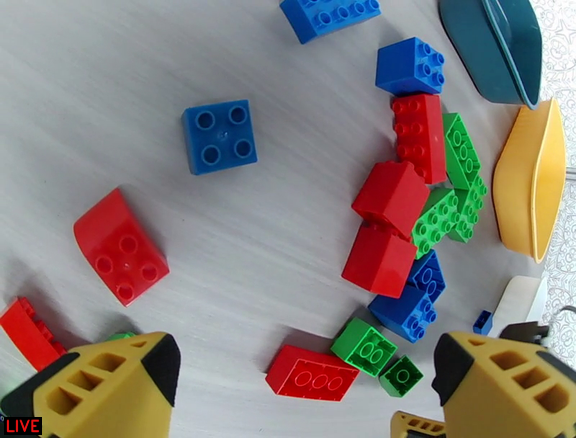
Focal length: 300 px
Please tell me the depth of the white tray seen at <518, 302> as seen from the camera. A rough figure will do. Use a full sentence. The white tray seen at <518, 302> has a depth from the camera of 346 millimetres.
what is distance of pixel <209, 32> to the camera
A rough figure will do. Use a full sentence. In this image, the depth of pixel <209, 32> is roughly 141 millimetres.
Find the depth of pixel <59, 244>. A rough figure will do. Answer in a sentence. The distance from the camera to pixel <59, 244> comes out to 118 millimetres.
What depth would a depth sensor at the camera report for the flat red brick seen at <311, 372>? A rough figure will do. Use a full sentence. The depth of the flat red brick seen at <311, 372> is 186 millimetres.
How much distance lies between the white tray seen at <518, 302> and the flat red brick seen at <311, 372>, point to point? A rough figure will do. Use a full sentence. The white tray seen at <518, 302> and the flat red brick seen at <311, 372> are 368 millimetres apart.
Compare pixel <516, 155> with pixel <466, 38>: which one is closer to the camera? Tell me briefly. Depth-wise, of pixel <516, 155> and pixel <466, 38>, the nearer is pixel <466, 38>.
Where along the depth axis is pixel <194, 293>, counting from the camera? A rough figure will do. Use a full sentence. By my estimate, pixel <194, 293> is 159 millimetres from the camera.
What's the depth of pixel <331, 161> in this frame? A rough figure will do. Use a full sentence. The estimated depth of pixel <331, 161> from the camera is 193 millimetres.
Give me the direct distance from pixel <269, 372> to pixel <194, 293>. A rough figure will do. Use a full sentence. Pixel <194, 293> lies at a distance from pixel <269, 372> of about 79 millimetres.
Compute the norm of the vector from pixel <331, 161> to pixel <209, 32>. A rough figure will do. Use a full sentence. The actual distance between pixel <331, 161> and pixel <209, 32> is close to 112 millimetres.
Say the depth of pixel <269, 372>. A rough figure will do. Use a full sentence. Seen from the camera, pixel <269, 372> lies at a depth of 186 millimetres.
